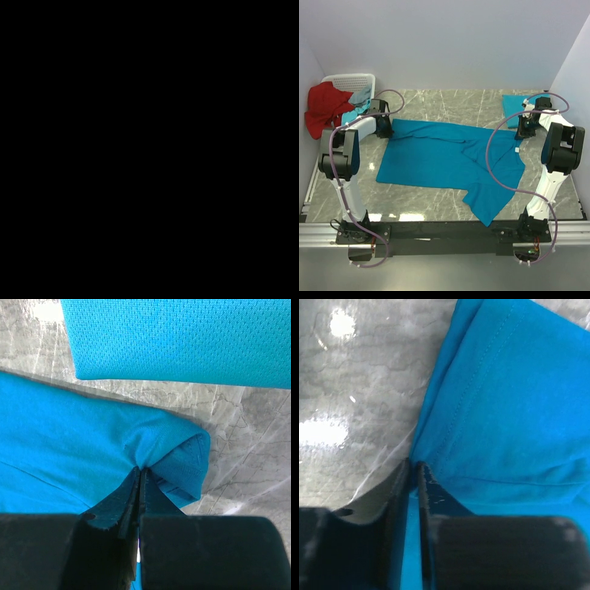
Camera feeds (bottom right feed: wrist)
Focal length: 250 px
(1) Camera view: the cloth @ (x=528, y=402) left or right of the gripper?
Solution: right
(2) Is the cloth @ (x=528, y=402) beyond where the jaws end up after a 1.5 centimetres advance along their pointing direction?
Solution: yes
